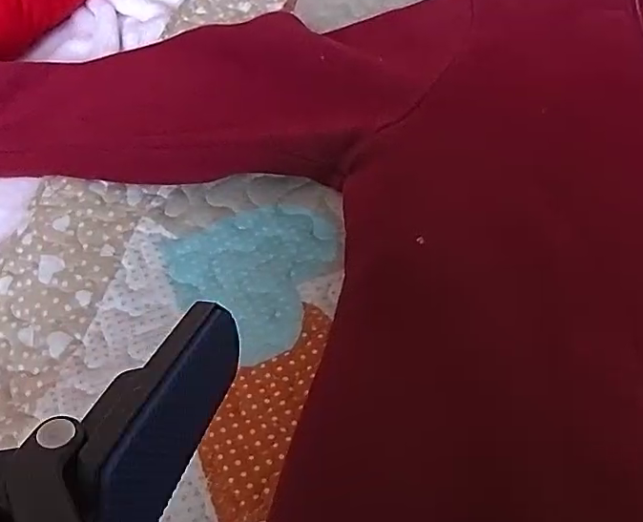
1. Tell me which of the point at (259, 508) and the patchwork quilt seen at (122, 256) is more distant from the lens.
The patchwork quilt seen at (122, 256).
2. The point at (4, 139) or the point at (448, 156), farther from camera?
The point at (4, 139).
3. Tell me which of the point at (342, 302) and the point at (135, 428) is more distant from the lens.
The point at (342, 302).
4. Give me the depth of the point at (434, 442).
0.20 m.
